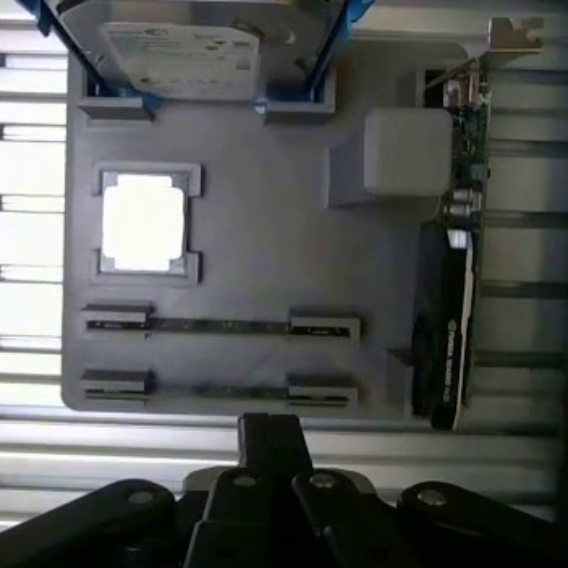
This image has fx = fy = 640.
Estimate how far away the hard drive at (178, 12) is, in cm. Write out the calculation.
True size ≈ 11.2 cm
Edge pixels: (24, 5), (353, 21)
Apparent size = √((353 - 24)² + (21 - 5)²) = 329 px
Depth = focal length · true size / apparent size = 640 · 11.2 / 329 = 21.8 cm
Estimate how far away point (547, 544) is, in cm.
8.9
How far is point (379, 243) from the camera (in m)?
0.344
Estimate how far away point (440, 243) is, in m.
0.283
